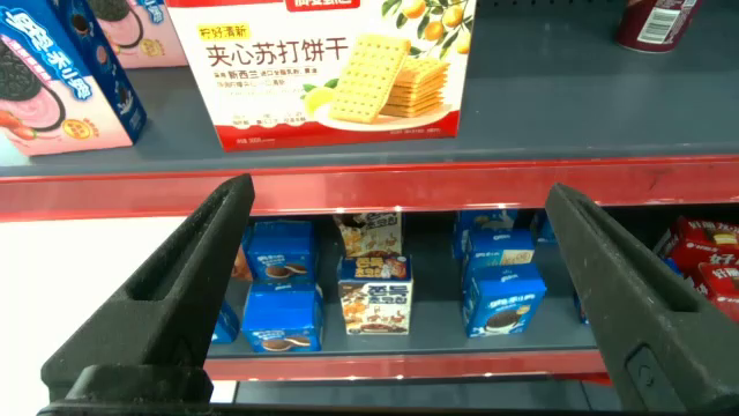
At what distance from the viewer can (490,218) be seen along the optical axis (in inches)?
25.66

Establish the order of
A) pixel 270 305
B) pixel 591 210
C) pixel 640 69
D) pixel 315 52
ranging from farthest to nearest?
pixel 270 305
pixel 640 69
pixel 315 52
pixel 591 210

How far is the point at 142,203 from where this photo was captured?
1.113ft

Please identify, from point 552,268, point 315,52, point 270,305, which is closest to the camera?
point 315,52

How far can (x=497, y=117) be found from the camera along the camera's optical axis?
34.7 cm

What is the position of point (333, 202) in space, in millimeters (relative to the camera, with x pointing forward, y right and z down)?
(322, -27, -9)

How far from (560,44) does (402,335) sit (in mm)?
476

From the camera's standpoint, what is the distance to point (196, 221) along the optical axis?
0.334 feet

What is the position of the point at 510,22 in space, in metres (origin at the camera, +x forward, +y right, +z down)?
(0.485, 0.185, -0.243)

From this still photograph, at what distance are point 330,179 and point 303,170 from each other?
2.3 centimetres

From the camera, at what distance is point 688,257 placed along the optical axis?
2.007 ft

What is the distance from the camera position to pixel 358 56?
0.267 meters

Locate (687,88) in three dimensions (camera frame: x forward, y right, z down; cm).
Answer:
(37.6, 31.8, -12.4)

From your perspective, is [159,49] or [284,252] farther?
[284,252]

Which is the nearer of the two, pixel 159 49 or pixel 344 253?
pixel 159 49

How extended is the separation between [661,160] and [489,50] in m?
0.213

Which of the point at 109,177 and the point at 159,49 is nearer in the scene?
the point at 109,177

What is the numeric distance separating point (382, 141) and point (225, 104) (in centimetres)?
12.7

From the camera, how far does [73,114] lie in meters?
0.320

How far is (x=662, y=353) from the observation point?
0.078 meters

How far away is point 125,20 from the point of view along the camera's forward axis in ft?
1.325

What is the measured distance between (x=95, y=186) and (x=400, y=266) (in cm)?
37.0

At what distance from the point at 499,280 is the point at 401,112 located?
0.353 m
